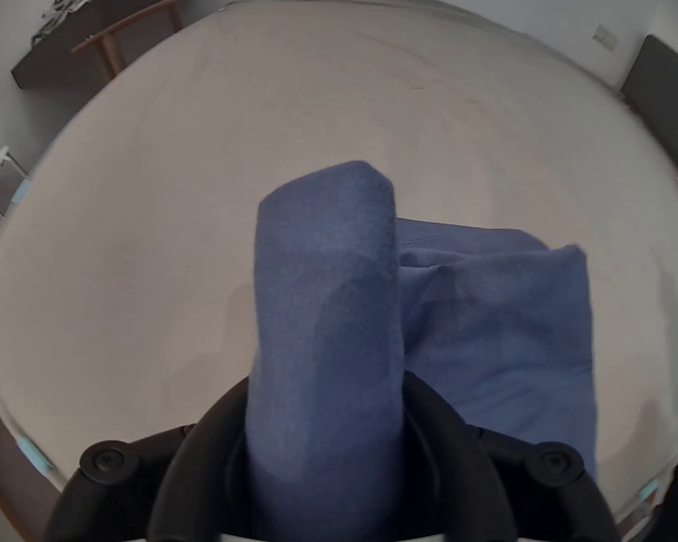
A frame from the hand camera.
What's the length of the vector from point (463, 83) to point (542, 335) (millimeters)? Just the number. 354
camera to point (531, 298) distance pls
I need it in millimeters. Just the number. 163
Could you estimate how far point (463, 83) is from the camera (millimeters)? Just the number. 291
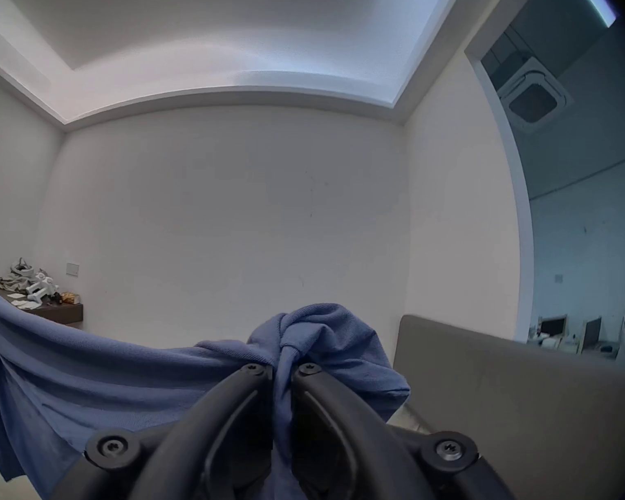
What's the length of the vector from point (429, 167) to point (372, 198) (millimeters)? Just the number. 425
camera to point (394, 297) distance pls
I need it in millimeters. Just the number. 1410
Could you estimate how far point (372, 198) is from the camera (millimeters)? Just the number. 1475
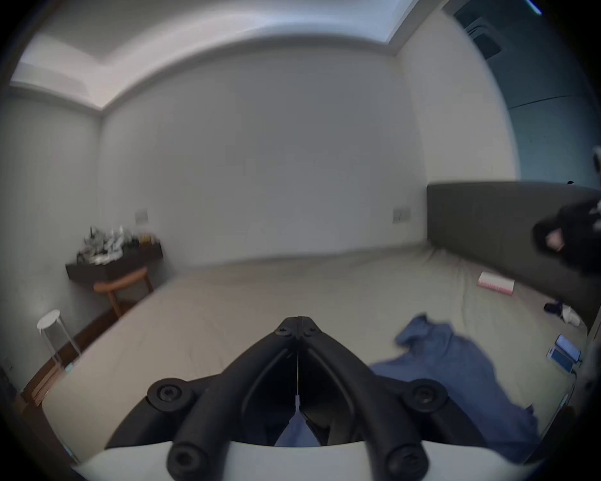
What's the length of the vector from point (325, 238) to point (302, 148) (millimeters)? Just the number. 667
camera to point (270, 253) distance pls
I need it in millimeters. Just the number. 1338
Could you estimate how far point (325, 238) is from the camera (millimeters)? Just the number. 1331
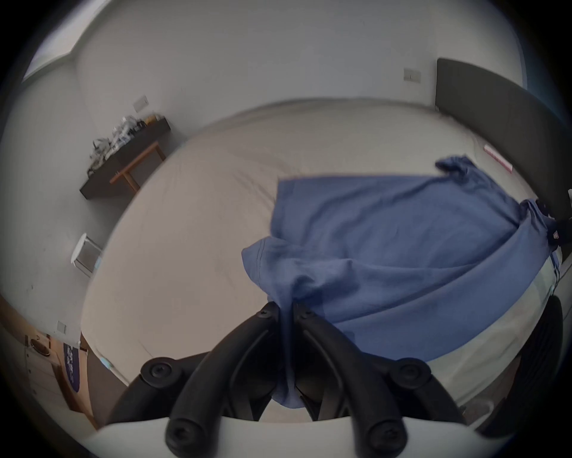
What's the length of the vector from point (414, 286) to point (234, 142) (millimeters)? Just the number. 745
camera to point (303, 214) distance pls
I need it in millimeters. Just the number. 293
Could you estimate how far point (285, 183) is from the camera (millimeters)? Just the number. 373
